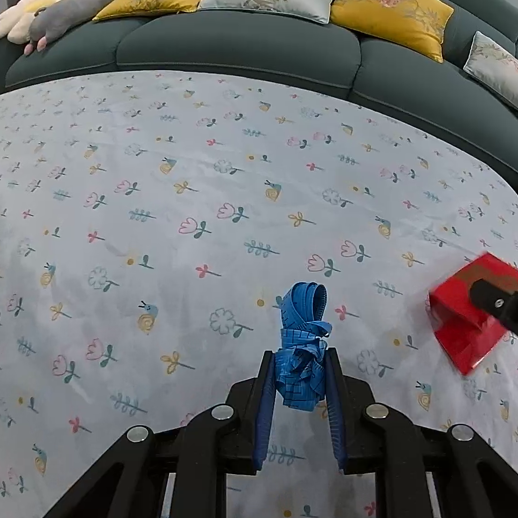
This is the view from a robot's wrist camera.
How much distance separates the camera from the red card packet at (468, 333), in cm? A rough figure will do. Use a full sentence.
The distance from the camera to the red card packet at (468, 333) is 19 cm.

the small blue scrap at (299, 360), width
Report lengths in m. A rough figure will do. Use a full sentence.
A grasp on the small blue scrap at (299, 360) requires a jaw opening of about 0.02 m.

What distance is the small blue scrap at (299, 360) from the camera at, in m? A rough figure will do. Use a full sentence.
The range from the camera to the small blue scrap at (299, 360) is 0.10 m.

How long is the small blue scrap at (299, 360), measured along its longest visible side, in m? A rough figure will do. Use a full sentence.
The longest side of the small blue scrap at (299, 360) is approximately 0.05 m.

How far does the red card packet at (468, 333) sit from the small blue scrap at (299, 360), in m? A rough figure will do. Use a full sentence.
Measured point to point, the small blue scrap at (299, 360) and the red card packet at (468, 333) are 0.16 m apart.

